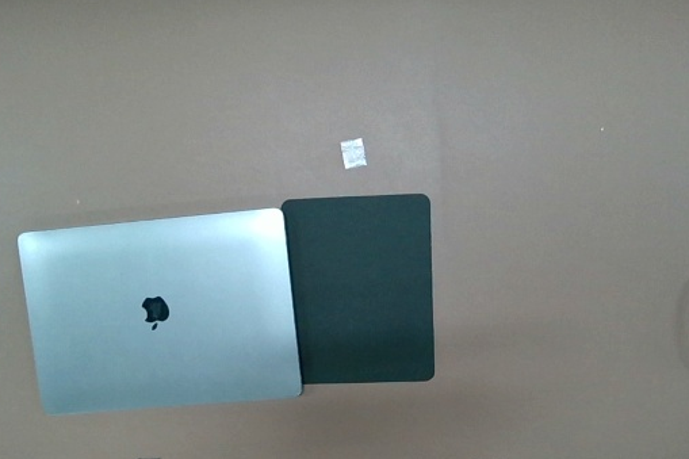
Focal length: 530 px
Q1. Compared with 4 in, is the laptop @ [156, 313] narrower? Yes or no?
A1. No.

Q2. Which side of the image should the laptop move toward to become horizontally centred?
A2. right

